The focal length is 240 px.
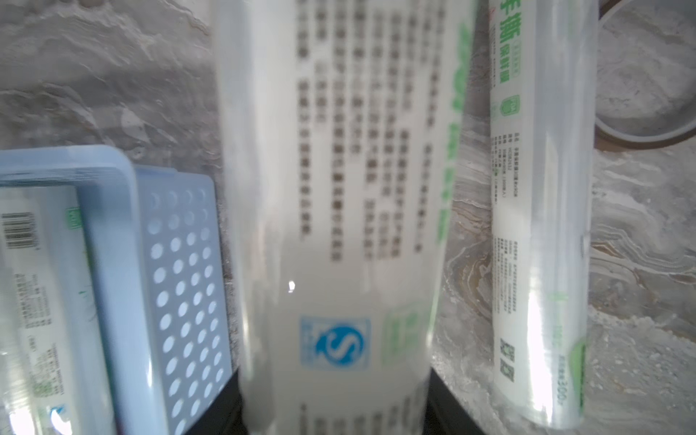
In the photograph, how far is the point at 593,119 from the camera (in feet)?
0.447

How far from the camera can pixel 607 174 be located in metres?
0.175

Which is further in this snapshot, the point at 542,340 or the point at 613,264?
the point at 613,264

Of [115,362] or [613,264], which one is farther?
[115,362]

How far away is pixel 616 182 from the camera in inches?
6.87

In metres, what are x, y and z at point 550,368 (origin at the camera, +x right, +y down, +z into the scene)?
(0.130, 0.088, 0.148)

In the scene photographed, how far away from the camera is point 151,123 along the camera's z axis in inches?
8.56

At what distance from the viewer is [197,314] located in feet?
0.625

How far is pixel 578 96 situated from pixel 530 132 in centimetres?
2.7

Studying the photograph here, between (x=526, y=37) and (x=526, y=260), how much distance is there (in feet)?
0.391

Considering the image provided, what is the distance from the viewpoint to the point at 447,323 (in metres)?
0.202

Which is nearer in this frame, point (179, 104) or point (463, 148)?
point (463, 148)

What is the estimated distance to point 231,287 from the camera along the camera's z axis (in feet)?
0.754

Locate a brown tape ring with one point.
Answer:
(640, 132)

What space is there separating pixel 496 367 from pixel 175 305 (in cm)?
22.8

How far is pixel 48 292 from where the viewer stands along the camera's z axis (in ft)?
0.664

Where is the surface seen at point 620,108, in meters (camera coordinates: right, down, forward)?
(0.197, -0.068, 0.169)

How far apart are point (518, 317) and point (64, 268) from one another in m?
0.361
